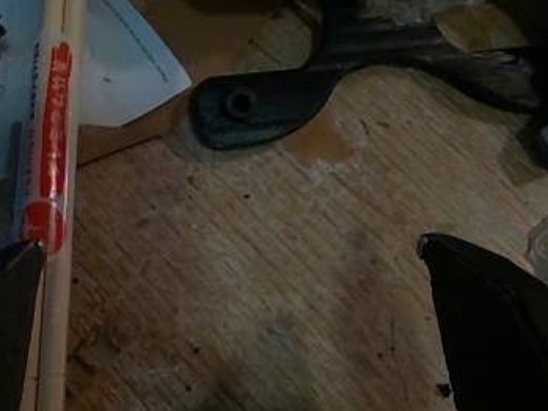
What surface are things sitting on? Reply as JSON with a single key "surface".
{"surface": "worn wooden tabletop"}
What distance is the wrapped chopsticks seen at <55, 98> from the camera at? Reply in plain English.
About 11.5 cm from the camera.
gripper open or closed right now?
Open, jaws wide apart
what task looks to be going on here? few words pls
Unclear; nothing held between the jaws
